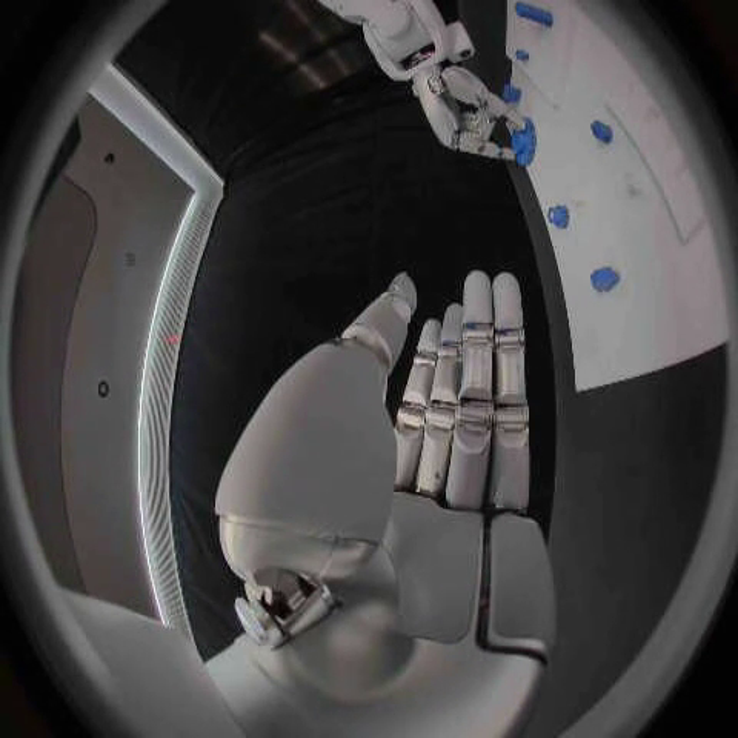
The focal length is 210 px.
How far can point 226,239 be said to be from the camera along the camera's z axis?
106.3 cm

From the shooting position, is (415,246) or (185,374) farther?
(185,374)

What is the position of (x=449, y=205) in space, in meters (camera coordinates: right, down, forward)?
(0.276, -0.477, 0.643)

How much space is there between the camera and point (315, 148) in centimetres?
100.3

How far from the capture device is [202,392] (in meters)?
0.83

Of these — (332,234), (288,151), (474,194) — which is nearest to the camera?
(474,194)

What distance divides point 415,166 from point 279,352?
33.05 inches

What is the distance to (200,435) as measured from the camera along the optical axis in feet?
2.58

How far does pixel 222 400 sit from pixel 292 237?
667 millimetres

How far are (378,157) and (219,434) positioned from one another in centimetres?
124.9

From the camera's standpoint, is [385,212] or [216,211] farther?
[216,211]

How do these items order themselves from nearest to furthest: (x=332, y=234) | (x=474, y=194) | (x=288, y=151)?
(x=474, y=194)
(x=332, y=234)
(x=288, y=151)

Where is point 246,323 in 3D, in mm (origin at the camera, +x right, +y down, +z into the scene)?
(-557, -166, 825)

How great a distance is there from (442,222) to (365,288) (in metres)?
0.33

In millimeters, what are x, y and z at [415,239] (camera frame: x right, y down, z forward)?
(145, -357, 654)

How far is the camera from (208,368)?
851 millimetres

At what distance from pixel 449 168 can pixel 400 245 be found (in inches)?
15.04

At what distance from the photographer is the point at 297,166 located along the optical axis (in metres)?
1.01

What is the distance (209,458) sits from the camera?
0.74m

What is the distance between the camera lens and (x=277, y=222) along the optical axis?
36.36 inches

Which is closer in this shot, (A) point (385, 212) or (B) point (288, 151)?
(A) point (385, 212)

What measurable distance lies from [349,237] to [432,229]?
0.32 metres

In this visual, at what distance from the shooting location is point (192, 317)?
1.00 metres
